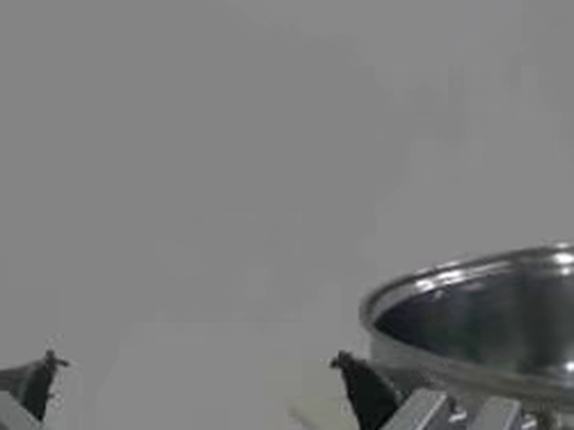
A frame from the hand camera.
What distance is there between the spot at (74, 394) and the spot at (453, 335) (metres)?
0.328m
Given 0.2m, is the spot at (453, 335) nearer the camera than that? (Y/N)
N
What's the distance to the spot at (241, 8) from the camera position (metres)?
0.597m
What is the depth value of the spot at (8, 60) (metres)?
0.556m
